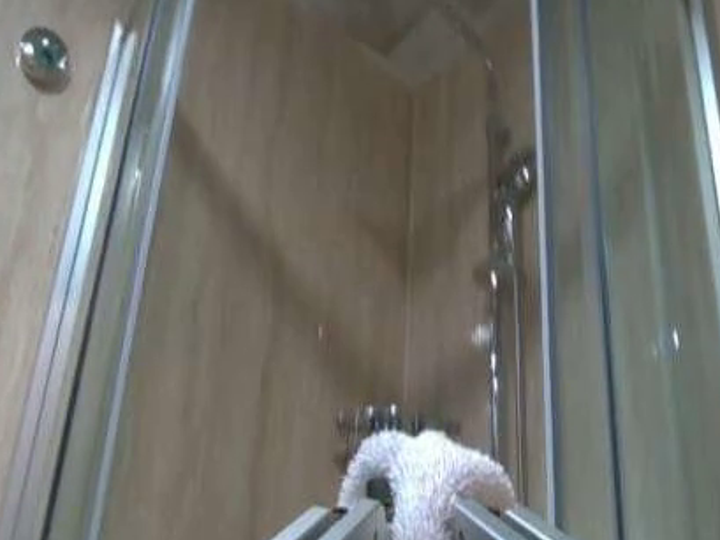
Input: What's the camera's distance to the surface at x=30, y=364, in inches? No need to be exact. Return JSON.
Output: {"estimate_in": 40}
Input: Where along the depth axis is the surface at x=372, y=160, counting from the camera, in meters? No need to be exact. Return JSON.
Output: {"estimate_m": 1.60}
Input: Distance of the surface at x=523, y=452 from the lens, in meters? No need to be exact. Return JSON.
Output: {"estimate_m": 1.13}
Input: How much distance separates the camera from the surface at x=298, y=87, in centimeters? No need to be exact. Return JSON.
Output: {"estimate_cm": 151}
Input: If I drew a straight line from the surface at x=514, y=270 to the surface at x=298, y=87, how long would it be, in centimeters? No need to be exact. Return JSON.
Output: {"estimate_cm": 67}
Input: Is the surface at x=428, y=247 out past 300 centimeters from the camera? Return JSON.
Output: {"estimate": false}
